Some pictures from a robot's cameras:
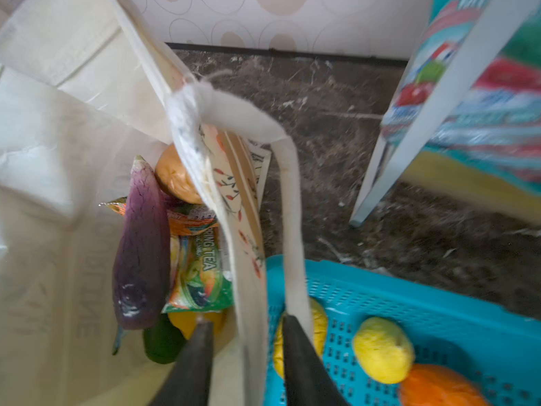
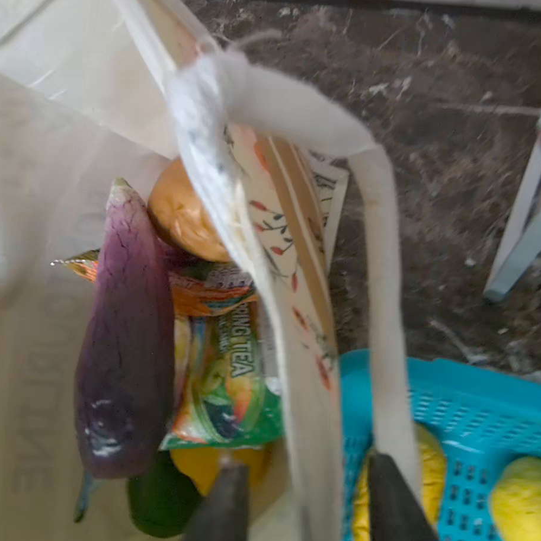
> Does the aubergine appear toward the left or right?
left
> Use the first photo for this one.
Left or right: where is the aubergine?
left
